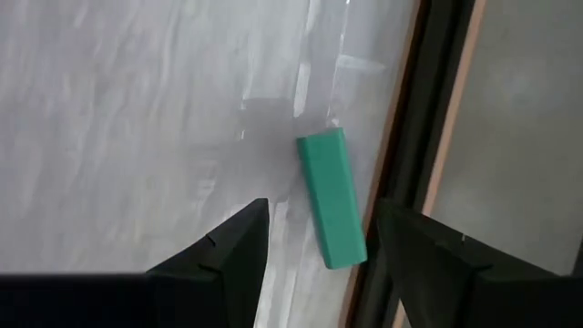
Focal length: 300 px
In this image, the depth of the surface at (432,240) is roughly 2.8 in.
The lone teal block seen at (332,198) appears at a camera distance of 6.5 in.
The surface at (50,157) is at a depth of 6.4 in.
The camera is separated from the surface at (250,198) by 7.0 in.
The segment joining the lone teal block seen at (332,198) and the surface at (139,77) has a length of 5.0 in.
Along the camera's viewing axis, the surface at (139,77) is 6.4 in out.
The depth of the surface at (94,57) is 6.3 in.
